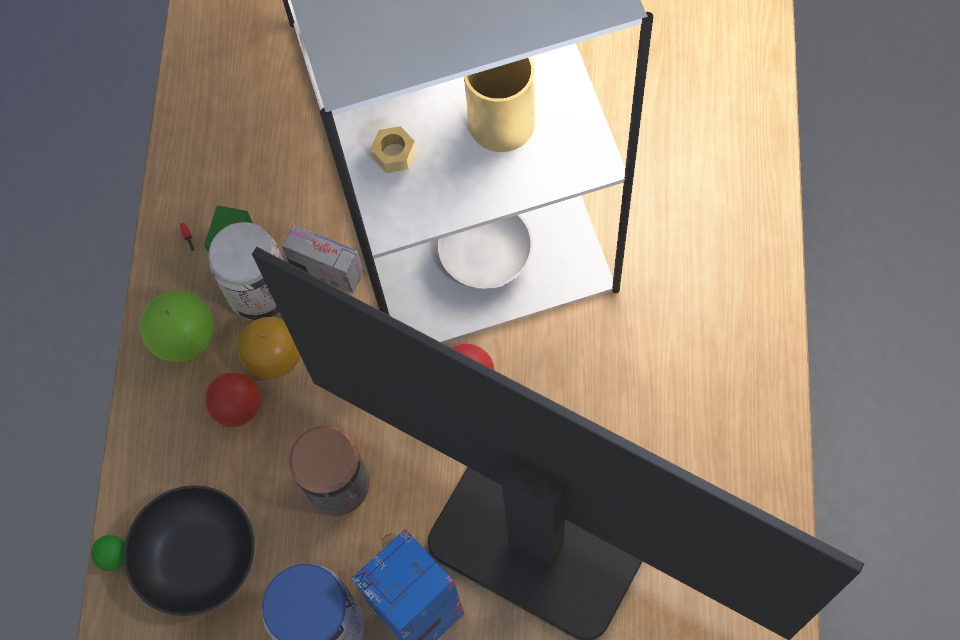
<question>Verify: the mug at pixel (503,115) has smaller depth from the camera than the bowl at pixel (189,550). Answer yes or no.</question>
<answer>yes</answer>
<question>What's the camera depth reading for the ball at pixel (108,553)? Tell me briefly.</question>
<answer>Approximately 1.55 meters.</answer>
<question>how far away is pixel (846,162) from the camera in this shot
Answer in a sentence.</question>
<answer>I'd say 2.62 meters.</answer>
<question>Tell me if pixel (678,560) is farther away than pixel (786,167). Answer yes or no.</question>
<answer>no</answer>
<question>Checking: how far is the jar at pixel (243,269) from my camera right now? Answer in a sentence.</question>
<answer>It's roughly 1.57 meters from the lens.</answer>
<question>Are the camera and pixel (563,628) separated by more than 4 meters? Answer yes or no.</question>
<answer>no</answer>
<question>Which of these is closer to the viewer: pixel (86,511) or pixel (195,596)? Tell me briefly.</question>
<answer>Looks like pixel (195,596).</answer>
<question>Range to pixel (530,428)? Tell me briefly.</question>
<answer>Somewhere near 1.21 meters.</answer>
